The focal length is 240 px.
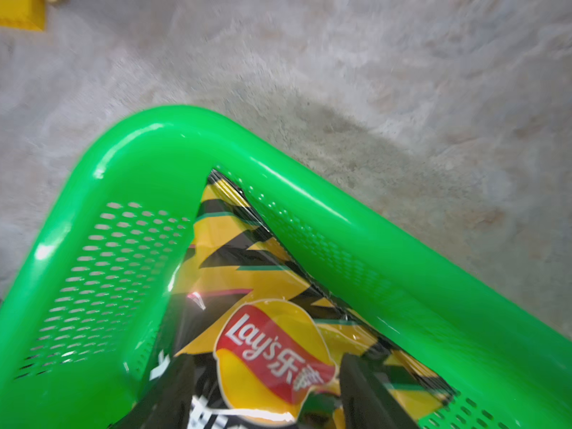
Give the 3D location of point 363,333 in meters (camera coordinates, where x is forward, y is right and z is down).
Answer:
(0.118, 0.037, 0.054)

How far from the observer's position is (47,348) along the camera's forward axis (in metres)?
0.138

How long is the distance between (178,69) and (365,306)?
25.2 cm

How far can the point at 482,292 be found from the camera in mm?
97

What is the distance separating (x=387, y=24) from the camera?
0.202 meters

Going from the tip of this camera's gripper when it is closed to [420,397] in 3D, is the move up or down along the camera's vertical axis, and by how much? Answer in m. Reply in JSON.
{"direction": "down", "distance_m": 0.025}

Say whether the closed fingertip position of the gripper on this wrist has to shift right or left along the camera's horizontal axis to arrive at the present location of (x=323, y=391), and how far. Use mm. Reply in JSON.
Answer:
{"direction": "right", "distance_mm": 22}

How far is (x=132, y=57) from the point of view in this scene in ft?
0.768

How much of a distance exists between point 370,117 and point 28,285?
0.803 feet

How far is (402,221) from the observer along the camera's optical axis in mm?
191

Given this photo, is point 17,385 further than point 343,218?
Yes

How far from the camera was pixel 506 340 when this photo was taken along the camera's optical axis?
0.099m

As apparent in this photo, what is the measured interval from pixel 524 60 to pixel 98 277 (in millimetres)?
324

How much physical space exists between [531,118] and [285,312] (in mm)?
214

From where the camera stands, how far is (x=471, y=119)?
190 mm

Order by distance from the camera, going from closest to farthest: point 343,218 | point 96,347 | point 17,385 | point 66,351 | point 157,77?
point 343,218
point 17,385
point 66,351
point 96,347
point 157,77

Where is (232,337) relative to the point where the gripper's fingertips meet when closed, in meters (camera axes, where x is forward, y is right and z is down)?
(0.007, -0.016, -0.006)

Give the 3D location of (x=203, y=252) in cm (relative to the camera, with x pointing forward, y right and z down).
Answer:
(11.6, -4.1, 1.8)

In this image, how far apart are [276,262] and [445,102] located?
0.573 ft

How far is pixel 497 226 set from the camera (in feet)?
0.599

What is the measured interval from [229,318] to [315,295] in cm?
4.2

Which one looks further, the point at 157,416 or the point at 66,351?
the point at 66,351

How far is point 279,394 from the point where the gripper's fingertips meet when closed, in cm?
1.2

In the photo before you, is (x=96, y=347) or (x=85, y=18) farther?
(x=85, y=18)

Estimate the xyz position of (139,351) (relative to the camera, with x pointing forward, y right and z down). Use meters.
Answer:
(0.199, -0.131, 0.115)

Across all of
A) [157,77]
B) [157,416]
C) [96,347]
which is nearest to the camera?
[157,416]

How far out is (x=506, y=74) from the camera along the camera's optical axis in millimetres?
189
